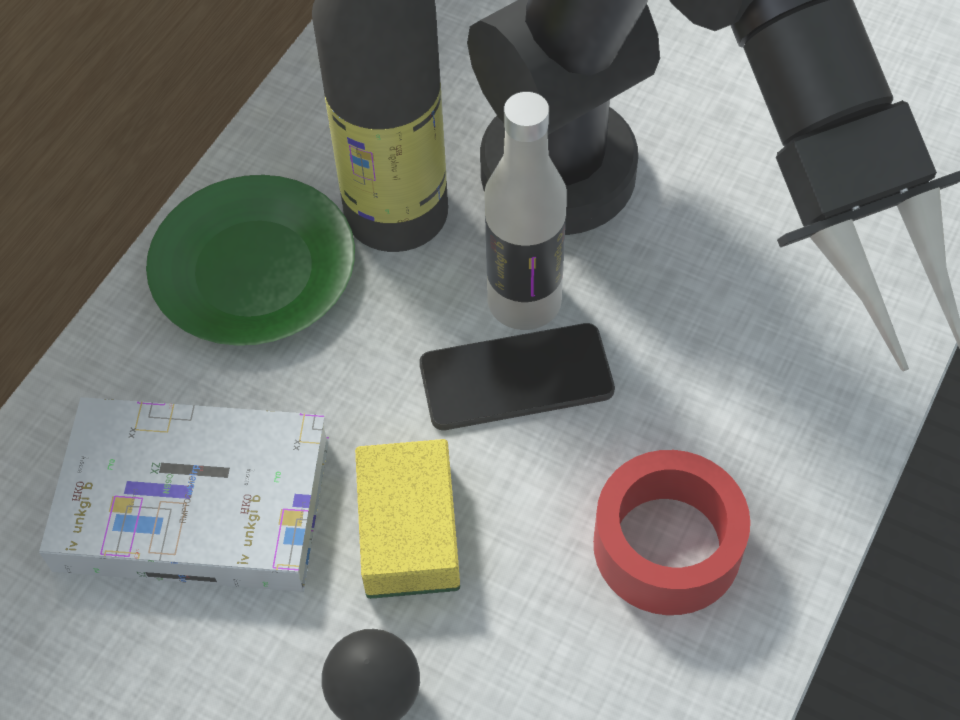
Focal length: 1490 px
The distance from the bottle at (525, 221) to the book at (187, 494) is thirty-one centimetres.
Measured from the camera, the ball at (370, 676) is ninety-eight centimetres away.
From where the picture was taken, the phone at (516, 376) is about one hundred sixteen centimetres away.
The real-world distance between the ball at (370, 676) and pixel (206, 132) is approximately ninety-four centimetres.
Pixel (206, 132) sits one hundred seventy-five centimetres from the camera.
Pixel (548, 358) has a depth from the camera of one hundred seventeen centimetres.
